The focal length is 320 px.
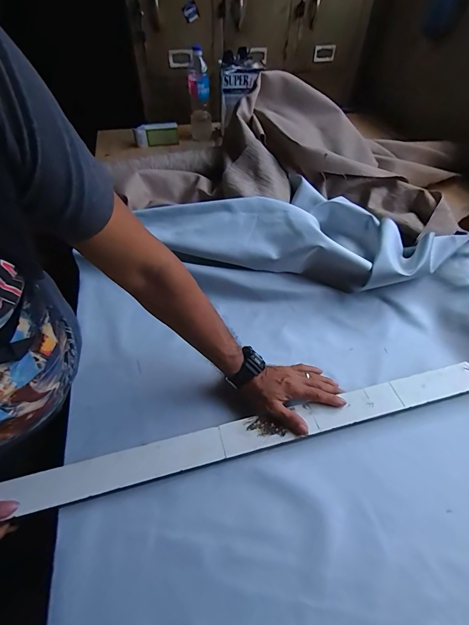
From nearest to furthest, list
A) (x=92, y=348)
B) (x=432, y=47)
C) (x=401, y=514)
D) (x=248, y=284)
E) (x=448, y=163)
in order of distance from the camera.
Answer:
(x=401, y=514)
(x=92, y=348)
(x=248, y=284)
(x=448, y=163)
(x=432, y=47)

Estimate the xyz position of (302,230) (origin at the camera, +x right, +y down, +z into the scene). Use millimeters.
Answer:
(144, -173, 667)

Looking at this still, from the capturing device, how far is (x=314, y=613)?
376 millimetres

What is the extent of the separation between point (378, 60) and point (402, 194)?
988 mm

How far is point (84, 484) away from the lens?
1.472ft

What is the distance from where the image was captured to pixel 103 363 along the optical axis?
61.0 cm

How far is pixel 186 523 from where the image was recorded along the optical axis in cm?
43.4

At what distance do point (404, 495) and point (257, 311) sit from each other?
1.319 ft

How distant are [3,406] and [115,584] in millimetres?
259

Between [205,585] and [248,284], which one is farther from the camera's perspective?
[248,284]

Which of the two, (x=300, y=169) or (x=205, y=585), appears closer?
(x=205, y=585)

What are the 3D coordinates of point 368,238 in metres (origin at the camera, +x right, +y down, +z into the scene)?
(0.319, -0.178, 0.753)

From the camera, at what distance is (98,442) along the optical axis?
1.625 feet

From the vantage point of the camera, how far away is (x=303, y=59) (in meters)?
1.353

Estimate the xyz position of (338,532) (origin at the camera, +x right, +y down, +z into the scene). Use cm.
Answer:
(14.1, 30.0, 43.0)

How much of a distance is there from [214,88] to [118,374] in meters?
1.187

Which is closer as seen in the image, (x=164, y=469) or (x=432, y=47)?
(x=164, y=469)

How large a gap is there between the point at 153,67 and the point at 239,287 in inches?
42.28

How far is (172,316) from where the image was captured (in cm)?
44.8

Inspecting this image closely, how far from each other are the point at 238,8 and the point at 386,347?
130.8 centimetres

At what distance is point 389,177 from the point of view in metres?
0.847

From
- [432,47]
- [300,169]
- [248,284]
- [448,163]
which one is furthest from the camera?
[432,47]

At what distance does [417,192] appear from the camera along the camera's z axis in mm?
806
